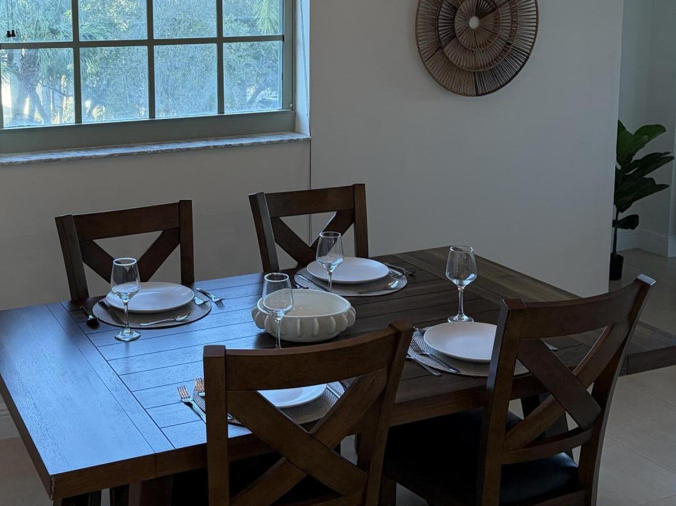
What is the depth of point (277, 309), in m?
2.55
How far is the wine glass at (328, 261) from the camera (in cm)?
302.5
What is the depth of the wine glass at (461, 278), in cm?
283.4
